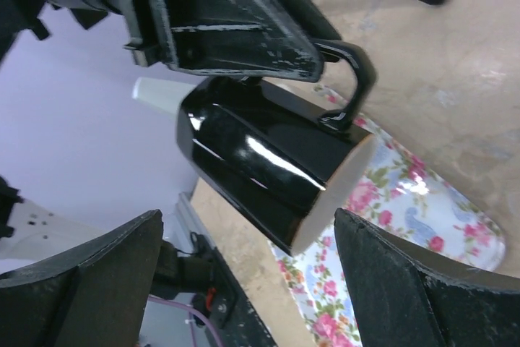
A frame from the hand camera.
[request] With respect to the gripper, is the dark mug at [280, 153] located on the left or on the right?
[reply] Right
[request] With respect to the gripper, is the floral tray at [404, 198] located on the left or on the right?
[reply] Right
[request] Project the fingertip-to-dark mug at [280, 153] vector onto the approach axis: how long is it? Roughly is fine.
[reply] 0.03m
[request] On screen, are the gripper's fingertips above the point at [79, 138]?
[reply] No
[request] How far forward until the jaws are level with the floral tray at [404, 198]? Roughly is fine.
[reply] 0.11m
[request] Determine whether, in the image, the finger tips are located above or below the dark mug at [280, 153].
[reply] Below
